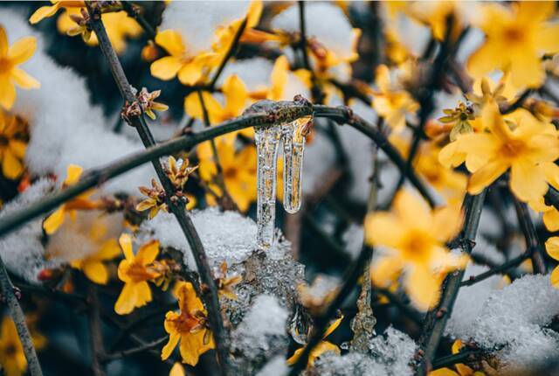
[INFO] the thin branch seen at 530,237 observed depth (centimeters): 24.2
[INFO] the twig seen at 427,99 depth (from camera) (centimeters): 21.8
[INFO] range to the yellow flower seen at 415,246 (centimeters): 20.7
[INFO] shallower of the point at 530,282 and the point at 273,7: point at 530,282
